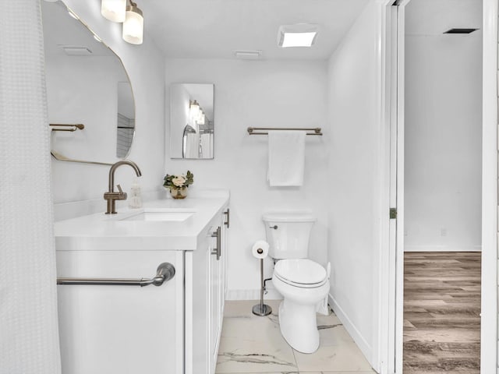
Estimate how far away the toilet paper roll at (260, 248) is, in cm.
243.4
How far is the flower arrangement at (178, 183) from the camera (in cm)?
248.8
